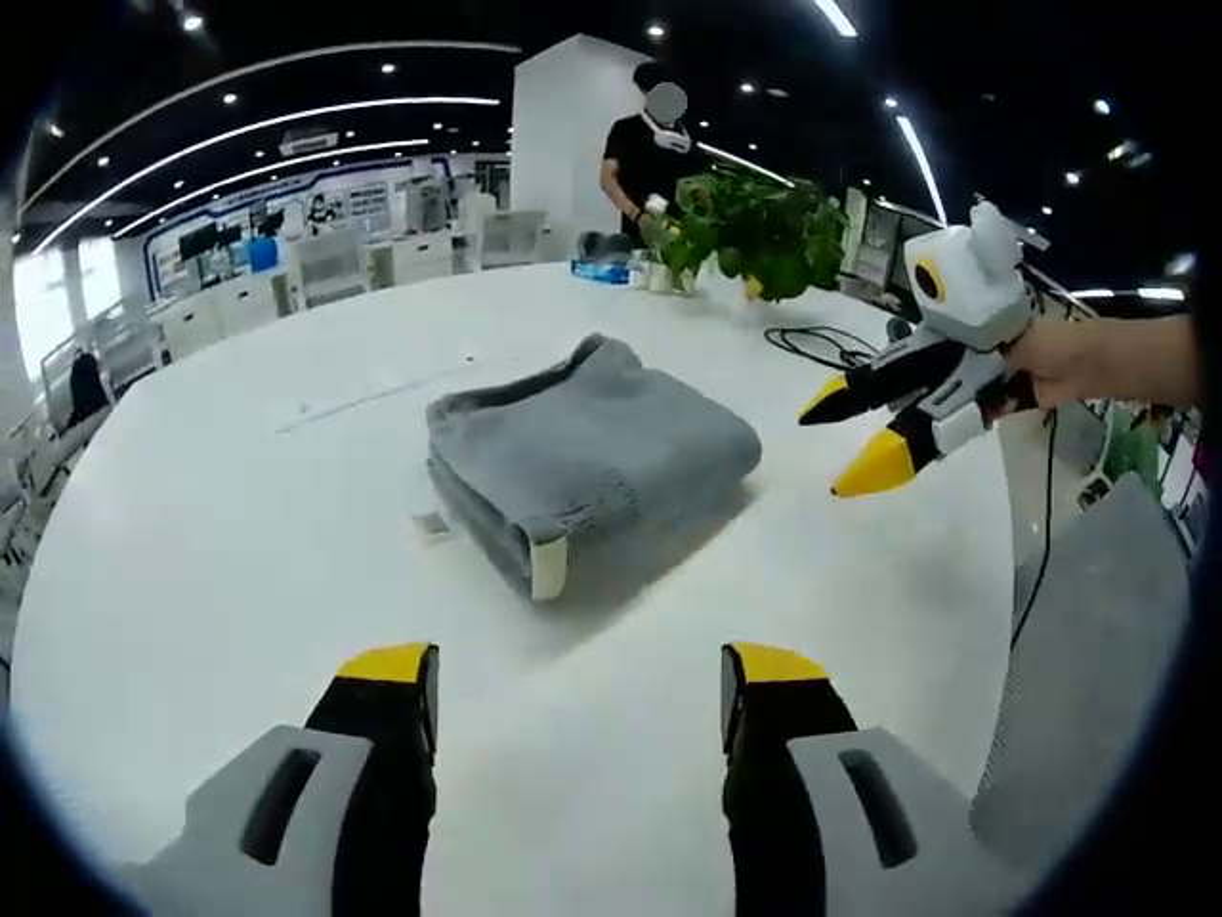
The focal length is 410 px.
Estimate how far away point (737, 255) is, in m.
0.589
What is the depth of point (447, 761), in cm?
12.7
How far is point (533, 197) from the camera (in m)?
3.006
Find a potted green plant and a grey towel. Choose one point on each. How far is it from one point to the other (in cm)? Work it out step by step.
Potted green plant: pixel (774, 237), depth: about 56.2 cm
Grey towel: pixel (592, 449), depth: about 22.5 cm
Offset in the image plane: about 48.3 cm
Depth offset = 56.2 - 22.5 = 33.7 cm
Distance = sqrt(offset in the image plane^2 + depth offset^2) = sqrt(48.3^2 + 33.7^2) = 58.9 cm
